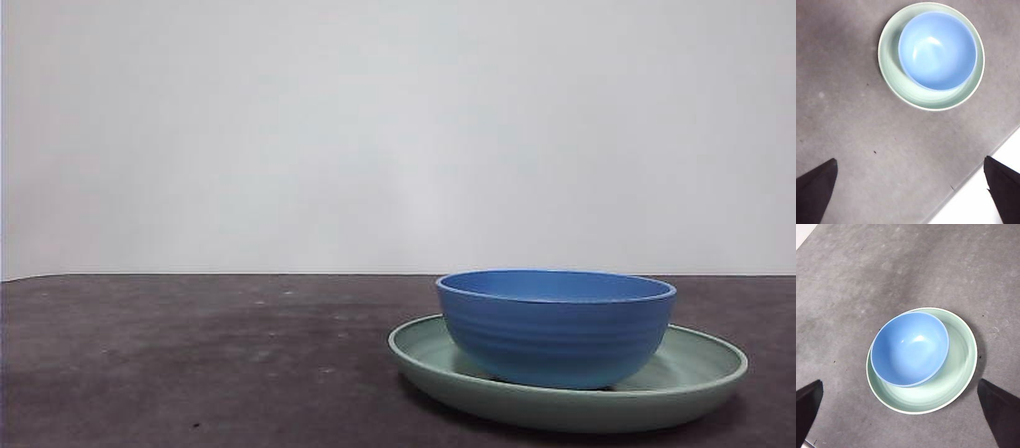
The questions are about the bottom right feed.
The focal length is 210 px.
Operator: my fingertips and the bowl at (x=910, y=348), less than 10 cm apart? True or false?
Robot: false
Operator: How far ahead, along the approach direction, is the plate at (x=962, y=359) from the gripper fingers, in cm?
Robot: Moving straight along its axis, the tool tip reaches the level of the plate at (x=962, y=359) after 21.5 cm.
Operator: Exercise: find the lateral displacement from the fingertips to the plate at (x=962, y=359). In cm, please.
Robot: Centering the tool tip on the plate at (x=962, y=359) calls for a sideways translation of 10.5 cm right.
